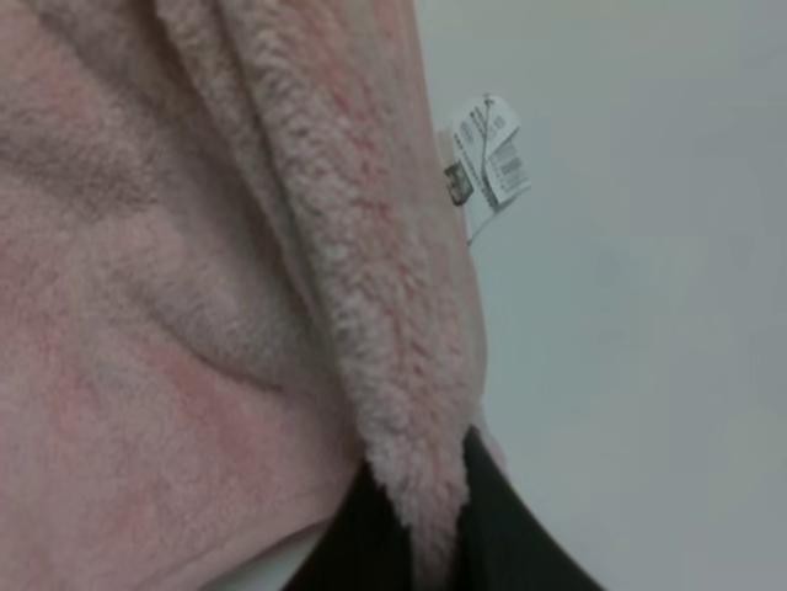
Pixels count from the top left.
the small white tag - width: 21 mm.
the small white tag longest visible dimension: 30 mm.
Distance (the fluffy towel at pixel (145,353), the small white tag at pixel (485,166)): 97 mm.
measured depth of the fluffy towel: 177 mm.
